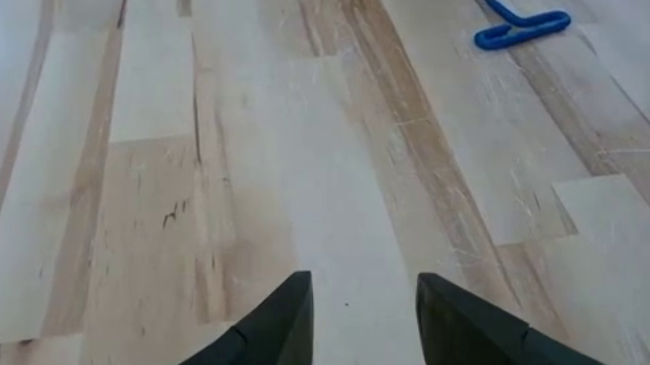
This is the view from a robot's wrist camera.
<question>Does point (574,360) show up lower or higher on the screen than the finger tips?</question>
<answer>Lower.</answer>
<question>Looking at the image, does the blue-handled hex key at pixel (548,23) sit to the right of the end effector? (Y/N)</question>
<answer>Y.</answer>
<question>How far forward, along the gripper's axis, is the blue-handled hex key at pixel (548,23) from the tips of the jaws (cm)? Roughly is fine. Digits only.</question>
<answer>24</answer>
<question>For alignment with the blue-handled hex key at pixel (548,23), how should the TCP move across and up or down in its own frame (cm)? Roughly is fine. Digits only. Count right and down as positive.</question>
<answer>(14, -8)</answer>
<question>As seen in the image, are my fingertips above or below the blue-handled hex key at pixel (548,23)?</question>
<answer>Below.</answer>
